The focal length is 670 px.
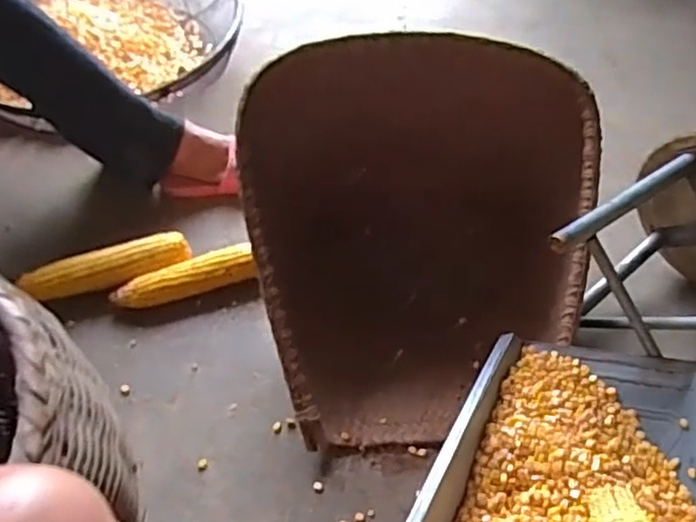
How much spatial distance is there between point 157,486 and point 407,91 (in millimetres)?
610

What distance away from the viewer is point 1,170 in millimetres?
1297

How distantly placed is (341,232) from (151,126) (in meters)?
0.389

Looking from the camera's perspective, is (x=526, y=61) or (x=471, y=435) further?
(x=526, y=61)

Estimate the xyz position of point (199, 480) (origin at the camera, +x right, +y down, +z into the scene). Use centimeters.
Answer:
(-18.9, 29.1, 90.3)

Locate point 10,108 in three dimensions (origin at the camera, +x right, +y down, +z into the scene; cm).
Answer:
(-56.8, -25.6, 130.6)

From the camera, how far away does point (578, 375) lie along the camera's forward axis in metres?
0.813

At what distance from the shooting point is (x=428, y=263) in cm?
101.1

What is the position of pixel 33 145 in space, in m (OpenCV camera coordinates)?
(-0.537, -0.195, 1.312)

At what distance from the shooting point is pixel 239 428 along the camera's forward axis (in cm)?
94.2

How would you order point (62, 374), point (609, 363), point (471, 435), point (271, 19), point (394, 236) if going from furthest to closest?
1. point (271, 19)
2. point (394, 236)
3. point (609, 363)
4. point (471, 435)
5. point (62, 374)

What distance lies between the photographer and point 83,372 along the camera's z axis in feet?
2.093

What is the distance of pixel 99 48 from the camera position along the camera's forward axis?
1.400 metres

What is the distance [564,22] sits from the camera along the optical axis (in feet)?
4.636

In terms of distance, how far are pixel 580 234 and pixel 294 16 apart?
100.6cm

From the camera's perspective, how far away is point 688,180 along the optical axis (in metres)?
0.871

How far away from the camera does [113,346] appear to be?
1045 mm

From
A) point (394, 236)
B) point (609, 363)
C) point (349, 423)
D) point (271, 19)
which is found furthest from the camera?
point (271, 19)

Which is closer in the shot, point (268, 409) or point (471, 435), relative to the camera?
point (471, 435)

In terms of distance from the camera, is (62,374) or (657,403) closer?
(62,374)

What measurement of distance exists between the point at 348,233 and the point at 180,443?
0.372 meters

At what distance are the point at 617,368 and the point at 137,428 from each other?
2.145ft

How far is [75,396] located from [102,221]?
686 mm
